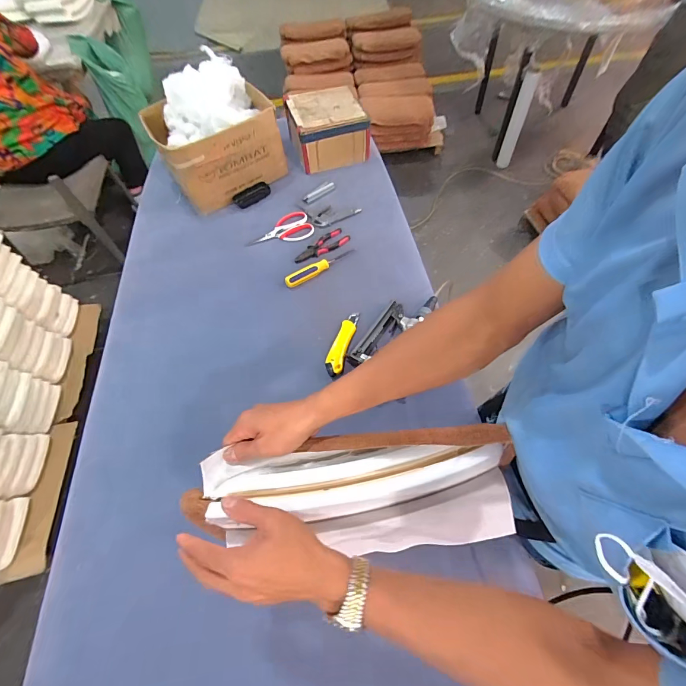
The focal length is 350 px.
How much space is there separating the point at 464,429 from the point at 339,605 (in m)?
0.230

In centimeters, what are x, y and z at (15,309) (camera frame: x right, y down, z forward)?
(-125.1, -12.8, 132.5)

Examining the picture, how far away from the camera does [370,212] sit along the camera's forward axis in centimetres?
99.6

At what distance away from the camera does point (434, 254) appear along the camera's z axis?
1894 mm

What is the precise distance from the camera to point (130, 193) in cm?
216.3

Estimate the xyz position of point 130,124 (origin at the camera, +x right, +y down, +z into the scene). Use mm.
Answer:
(-1318, -1359, 2157)

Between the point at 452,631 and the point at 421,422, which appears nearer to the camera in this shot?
the point at 452,631

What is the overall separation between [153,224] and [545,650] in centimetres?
118.9

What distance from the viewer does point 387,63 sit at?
212.9cm

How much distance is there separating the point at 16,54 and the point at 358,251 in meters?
1.768

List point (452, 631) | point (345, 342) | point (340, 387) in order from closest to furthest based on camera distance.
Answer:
point (452, 631)
point (340, 387)
point (345, 342)

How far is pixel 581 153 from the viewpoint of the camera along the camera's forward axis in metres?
2.184

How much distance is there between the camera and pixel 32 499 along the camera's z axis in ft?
4.010

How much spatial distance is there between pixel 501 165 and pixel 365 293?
1951 millimetres

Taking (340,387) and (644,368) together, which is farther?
(340,387)

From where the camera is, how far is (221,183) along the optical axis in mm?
960

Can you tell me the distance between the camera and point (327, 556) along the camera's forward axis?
12.78 inches

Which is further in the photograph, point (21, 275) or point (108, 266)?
point (108, 266)

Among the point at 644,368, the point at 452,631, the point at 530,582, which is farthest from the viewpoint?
the point at 530,582

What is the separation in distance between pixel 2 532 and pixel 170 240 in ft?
3.564

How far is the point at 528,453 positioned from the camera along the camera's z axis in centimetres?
39.0

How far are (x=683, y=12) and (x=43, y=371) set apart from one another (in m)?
2.908

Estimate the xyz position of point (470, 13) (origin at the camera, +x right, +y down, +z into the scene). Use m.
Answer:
(0.616, -1.593, 1.680)
